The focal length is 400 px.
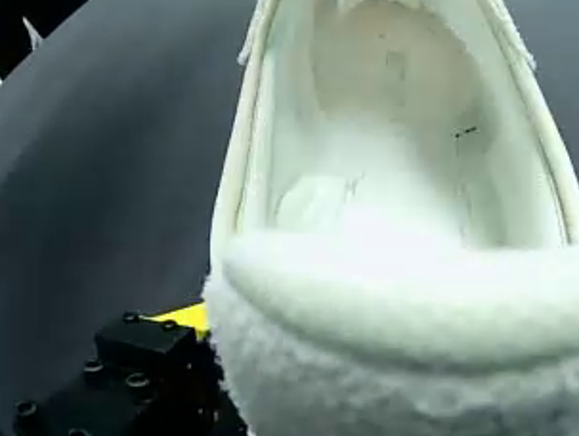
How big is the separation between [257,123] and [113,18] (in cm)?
39.0

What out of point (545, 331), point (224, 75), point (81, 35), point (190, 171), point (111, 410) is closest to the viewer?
point (545, 331)

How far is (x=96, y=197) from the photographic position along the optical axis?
0.207m

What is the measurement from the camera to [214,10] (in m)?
0.341

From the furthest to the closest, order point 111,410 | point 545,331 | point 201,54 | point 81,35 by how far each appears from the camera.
point 81,35, point 201,54, point 111,410, point 545,331

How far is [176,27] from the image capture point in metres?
0.328

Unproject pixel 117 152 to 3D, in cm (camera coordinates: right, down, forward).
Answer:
(-10.7, -3.5, 22.8)

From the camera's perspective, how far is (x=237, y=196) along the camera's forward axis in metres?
0.101

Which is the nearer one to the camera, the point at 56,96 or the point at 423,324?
the point at 423,324

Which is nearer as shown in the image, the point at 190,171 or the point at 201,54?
the point at 190,171

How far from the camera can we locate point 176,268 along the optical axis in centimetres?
17.1

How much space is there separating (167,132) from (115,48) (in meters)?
0.165

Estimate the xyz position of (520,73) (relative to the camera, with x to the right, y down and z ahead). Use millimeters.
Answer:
(56, -35, 82)

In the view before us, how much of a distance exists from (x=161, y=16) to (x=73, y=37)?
11.8 cm

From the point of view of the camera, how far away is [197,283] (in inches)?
6.48

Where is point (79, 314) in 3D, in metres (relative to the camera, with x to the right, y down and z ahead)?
(-0.099, 0.046, 0.163)

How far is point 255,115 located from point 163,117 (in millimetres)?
160

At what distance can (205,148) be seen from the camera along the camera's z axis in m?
0.216

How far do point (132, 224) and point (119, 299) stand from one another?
41 mm

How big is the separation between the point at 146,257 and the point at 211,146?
0.072 m

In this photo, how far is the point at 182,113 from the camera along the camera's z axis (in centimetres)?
24.0

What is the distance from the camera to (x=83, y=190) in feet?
0.698

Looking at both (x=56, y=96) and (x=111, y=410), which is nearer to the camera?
(x=111, y=410)
